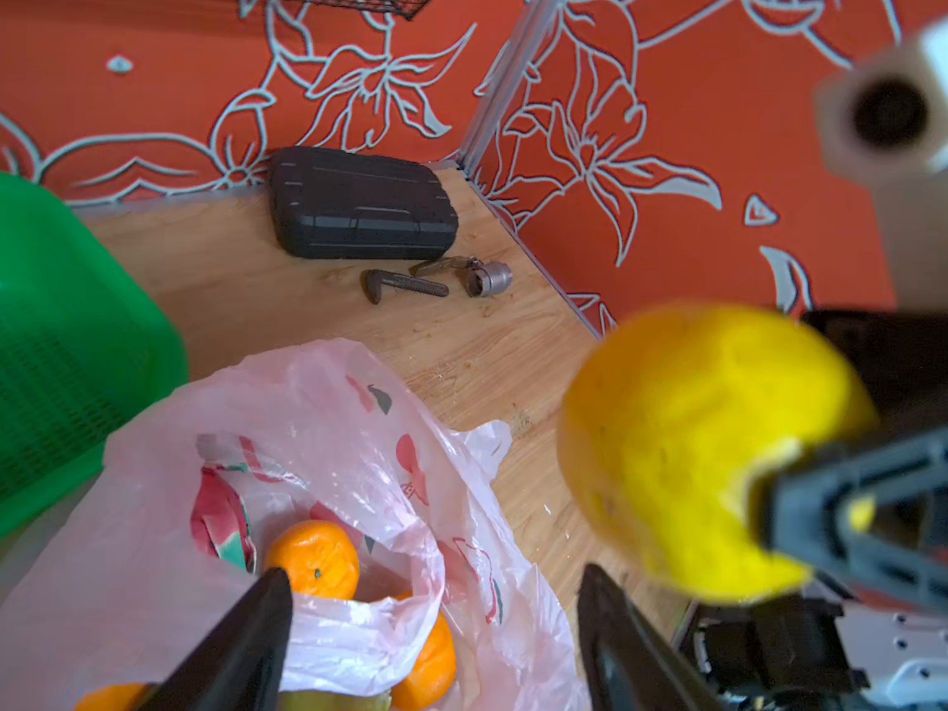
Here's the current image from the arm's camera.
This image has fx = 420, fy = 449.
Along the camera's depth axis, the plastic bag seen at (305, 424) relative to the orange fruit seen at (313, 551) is closer.
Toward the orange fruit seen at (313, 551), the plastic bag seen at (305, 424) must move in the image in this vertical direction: down.
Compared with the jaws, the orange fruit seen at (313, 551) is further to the left in the image.
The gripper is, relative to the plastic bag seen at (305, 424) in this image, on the right.
